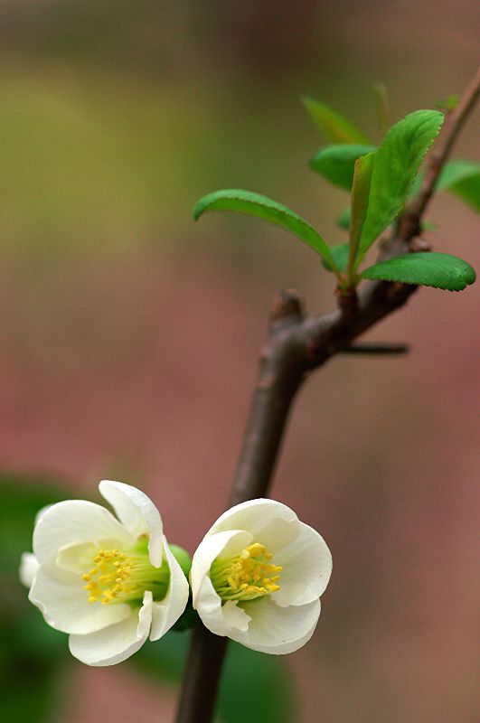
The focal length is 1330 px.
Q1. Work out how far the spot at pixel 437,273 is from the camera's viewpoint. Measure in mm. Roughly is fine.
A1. 289 millimetres.

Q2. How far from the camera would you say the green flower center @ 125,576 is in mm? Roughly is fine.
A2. 301 millimetres.

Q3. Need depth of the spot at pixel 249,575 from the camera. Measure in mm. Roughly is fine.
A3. 295 millimetres.

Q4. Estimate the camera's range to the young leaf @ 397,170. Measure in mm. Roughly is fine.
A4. 303 millimetres.

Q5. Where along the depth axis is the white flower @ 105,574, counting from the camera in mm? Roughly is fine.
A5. 306 millimetres.

